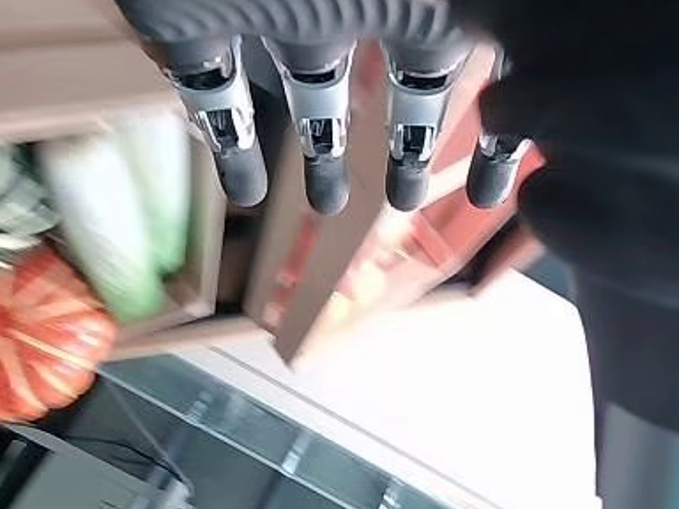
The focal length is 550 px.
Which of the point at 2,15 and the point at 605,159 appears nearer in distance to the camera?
the point at 605,159

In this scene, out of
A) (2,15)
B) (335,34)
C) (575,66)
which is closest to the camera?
(575,66)

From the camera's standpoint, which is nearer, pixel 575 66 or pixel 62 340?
pixel 575 66

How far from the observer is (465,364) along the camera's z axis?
44.72 inches

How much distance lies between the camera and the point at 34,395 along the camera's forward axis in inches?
24.64

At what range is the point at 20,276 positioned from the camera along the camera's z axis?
1.983 feet

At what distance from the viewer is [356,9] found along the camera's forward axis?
0.081 meters

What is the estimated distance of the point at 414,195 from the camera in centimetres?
18.3

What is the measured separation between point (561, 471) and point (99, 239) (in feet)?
3.255

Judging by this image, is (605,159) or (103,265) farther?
(103,265)

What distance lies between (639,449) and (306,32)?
74mm

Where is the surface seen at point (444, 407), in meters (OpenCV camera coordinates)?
(0.216, 0.316, 1.097)

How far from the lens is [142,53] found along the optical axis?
0.459m

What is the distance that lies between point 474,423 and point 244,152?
1059 mm

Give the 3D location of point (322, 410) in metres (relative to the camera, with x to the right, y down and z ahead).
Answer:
(-0.034, 0.302, 1.033)

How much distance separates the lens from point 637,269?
56 mm

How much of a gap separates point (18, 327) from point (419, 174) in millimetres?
575

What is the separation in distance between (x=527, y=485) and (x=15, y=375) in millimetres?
940

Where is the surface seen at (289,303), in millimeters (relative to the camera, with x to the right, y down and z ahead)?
(-65, 64, 707)

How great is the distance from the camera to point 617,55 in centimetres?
4.9

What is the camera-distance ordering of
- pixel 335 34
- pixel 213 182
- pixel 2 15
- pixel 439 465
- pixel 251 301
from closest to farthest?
1. pixel 335 34
2. pixel 2 15
3. pixel 213 182
4. pixel 251 301
5. pixel 439 465

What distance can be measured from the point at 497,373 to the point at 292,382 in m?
0.443

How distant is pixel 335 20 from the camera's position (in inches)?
3.32
